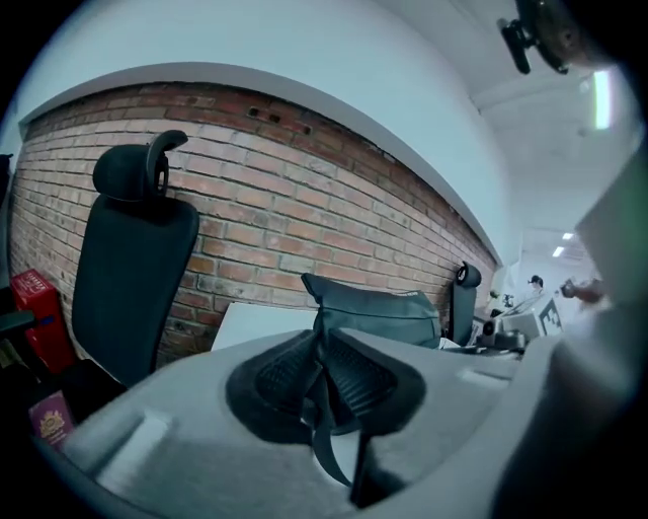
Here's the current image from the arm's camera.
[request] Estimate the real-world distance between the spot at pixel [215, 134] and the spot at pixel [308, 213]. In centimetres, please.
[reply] 43 centimetres
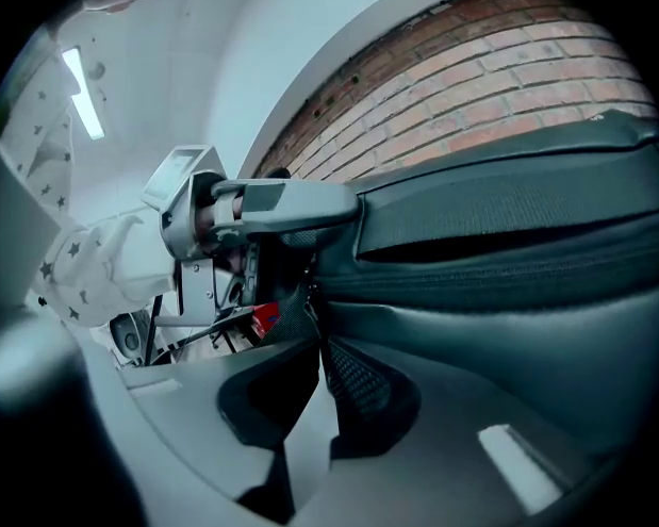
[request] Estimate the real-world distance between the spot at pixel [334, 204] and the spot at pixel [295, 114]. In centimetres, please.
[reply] 76 centimetres
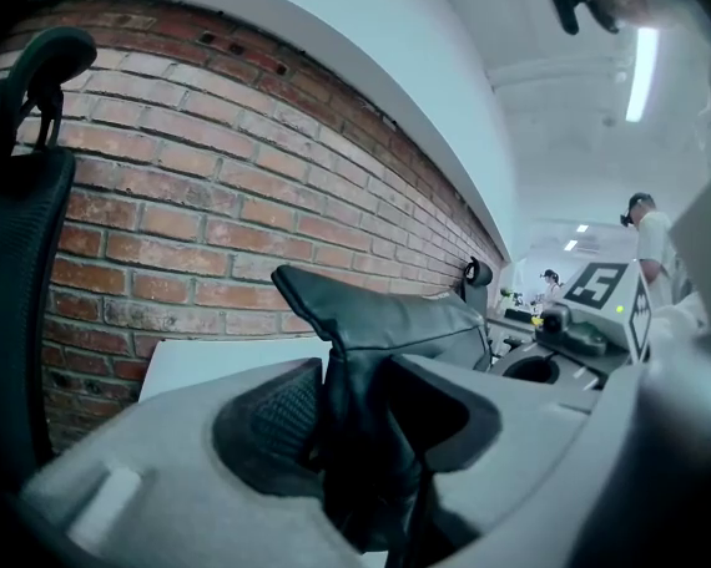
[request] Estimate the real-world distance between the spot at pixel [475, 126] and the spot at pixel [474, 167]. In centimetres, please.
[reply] 27 centimetres
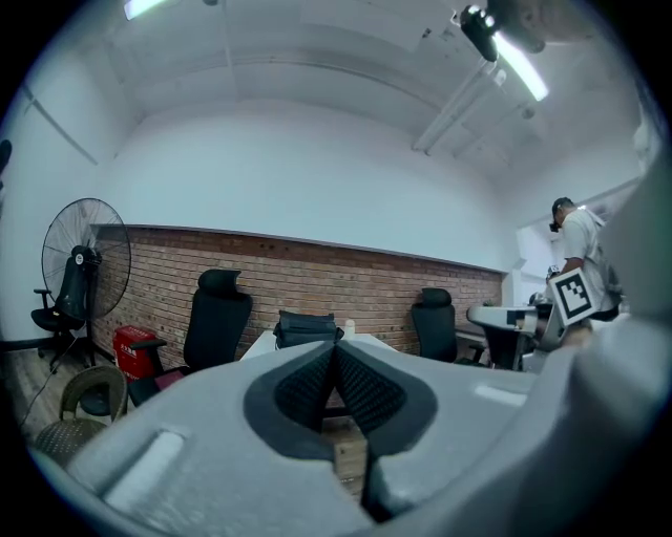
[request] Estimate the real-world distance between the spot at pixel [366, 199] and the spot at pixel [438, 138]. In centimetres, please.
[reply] 149 centimetres
